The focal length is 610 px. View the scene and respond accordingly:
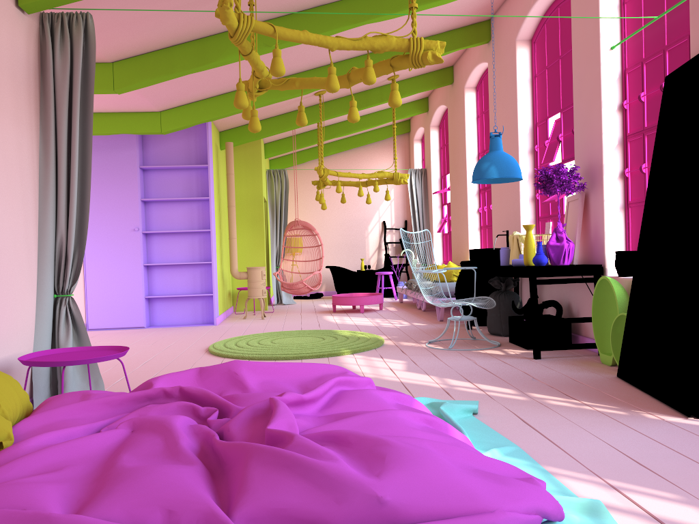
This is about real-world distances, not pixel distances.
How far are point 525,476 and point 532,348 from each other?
154 inches

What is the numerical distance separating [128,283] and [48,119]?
4800 mm

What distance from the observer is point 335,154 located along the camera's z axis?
14.4m

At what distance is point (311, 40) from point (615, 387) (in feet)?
10.3

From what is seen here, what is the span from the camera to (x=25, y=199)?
3.97 metres

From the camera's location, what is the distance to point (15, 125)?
386 cm

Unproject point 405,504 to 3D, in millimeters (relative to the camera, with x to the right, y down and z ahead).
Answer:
(144, 611, 1568)

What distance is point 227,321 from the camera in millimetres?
9356

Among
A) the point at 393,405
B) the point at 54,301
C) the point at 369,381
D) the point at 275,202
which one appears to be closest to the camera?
the point at 393,405

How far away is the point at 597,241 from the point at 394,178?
469 centimetres

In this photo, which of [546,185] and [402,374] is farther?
[546,185]

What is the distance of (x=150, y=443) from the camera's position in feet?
6.27

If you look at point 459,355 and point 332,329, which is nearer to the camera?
point 459,355

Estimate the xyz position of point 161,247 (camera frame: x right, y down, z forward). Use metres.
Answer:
(-2.79, -0.32, 8.99)

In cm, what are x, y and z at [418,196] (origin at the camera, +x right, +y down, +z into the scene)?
(144, -150, 1260)

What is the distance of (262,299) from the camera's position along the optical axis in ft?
31.4

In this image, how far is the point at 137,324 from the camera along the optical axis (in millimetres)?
8735

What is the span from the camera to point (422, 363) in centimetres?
532

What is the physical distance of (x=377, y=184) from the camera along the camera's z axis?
9840 mm

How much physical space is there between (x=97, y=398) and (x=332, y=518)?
1.27m

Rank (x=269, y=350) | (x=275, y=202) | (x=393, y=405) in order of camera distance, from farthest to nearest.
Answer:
(x=275, y=202) > (x=269, y=350) > (x=393, y=405)

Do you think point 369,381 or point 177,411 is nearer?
point 177,411

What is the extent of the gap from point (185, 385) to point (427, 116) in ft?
34.9
